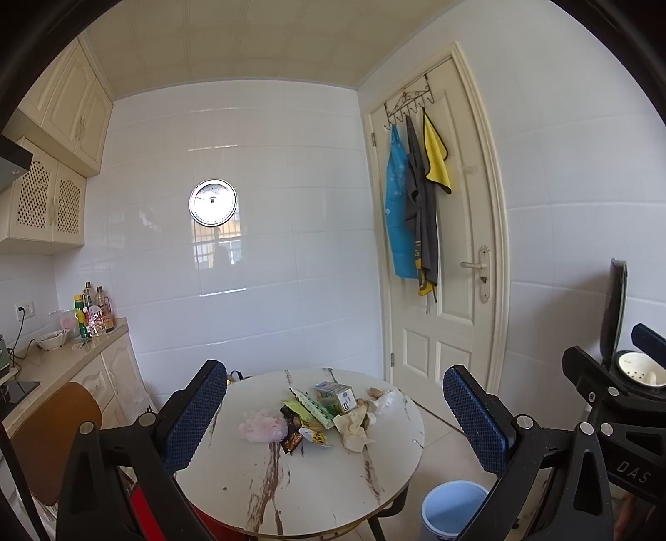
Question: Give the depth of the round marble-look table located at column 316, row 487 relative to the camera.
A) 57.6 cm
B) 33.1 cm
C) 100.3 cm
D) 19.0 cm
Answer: B) 33.1 cm

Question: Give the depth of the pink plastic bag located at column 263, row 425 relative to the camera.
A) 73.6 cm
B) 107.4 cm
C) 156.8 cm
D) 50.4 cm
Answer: D) 50.4 cm

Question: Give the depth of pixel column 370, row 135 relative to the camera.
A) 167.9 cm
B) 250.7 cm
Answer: A) 167.9 cm

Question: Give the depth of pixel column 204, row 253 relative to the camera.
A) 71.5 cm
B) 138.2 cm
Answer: B) 138.2 cm

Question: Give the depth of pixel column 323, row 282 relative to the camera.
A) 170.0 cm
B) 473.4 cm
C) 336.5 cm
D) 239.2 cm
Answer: A) 170.0 cm

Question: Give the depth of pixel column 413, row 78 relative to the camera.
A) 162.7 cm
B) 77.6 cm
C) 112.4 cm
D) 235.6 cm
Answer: C) 112.4 cm

